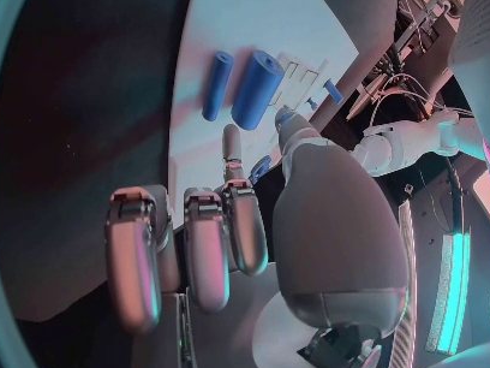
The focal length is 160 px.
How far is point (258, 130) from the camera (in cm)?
25.8
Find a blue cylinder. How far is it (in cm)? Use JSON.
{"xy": [263, 75], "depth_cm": 12.3}
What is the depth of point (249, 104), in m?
0.141
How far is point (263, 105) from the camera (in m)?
0.142
